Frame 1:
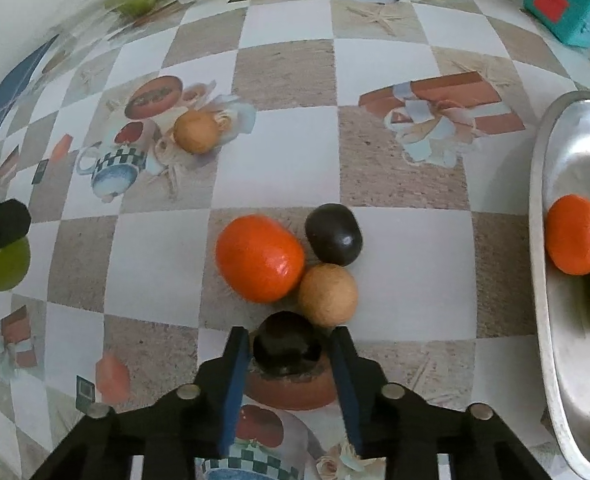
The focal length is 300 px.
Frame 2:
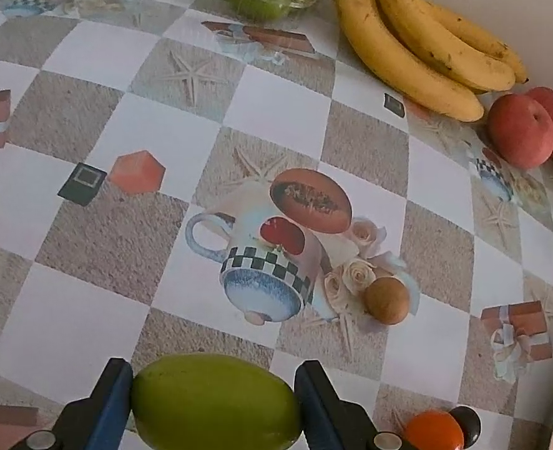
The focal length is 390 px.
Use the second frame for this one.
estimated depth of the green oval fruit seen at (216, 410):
0.095 metres
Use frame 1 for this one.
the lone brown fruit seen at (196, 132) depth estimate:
0.143 metres
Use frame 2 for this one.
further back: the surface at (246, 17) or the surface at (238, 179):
The surface at (246, 17)
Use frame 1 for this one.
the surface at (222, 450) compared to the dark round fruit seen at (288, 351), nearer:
The surface at (222, 450)
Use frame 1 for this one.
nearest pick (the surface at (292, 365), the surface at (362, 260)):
The surface at (292, 365)
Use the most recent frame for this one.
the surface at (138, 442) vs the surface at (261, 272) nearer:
The surface at (138, 442)
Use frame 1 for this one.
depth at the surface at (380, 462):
0.104 metres
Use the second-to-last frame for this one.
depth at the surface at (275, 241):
0.108 metres
